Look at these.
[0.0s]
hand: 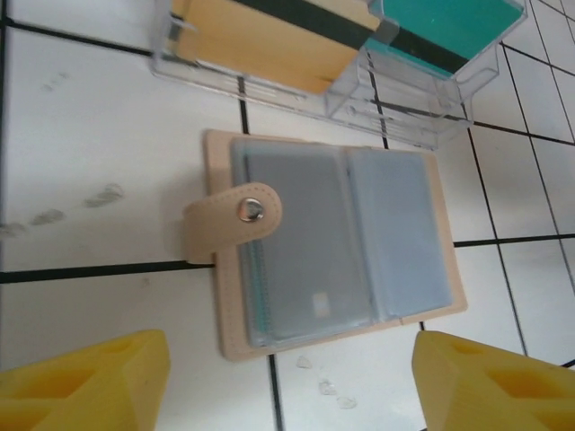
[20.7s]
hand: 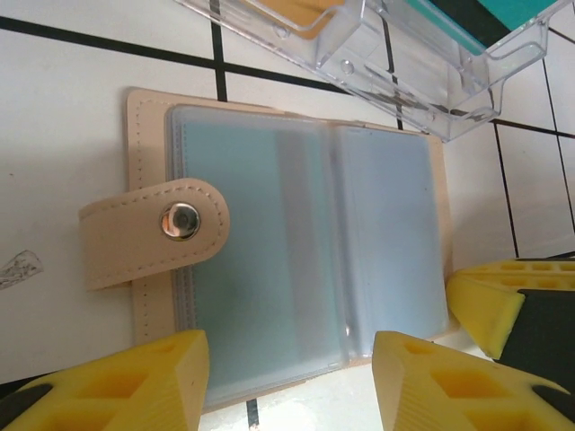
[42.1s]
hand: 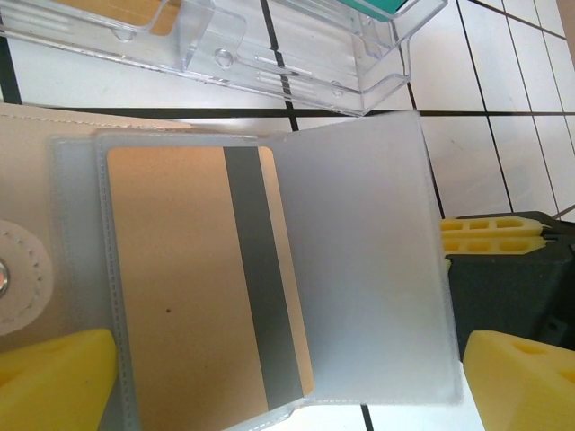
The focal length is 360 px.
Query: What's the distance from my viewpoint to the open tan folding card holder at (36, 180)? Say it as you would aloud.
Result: ten centimetres
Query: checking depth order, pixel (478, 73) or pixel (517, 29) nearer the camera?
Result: pixel (478, 73)
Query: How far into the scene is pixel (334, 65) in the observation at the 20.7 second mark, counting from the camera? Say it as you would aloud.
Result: seventeen centimetres
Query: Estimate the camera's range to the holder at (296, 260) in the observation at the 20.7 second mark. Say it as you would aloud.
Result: thirteen centimetres
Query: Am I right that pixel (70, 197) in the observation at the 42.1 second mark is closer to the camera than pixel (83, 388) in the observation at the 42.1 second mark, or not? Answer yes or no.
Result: no
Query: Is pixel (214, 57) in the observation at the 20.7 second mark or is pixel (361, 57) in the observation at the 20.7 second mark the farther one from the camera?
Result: pixel (361, 57) in the observation at the 20.7 second mark
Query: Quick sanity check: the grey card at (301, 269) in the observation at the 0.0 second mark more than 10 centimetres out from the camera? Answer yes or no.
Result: yes
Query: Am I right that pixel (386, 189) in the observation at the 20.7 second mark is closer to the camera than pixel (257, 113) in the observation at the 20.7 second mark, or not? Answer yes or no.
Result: no
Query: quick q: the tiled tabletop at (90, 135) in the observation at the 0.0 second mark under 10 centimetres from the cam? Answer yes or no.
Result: no
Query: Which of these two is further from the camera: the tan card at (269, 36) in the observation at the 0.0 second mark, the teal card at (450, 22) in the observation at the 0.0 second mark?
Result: the teal card
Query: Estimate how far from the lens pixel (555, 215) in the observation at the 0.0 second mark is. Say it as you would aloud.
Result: thirty-two centimetres
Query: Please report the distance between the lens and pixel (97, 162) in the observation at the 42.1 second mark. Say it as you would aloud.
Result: eleven centimetres
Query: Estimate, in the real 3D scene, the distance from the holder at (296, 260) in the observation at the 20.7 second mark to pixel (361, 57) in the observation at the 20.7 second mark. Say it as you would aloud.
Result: eleven centimetres
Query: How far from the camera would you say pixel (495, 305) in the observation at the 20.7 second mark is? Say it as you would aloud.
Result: fifteen centimetres
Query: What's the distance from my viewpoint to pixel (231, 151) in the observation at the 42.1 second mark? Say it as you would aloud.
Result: twelve centimetres
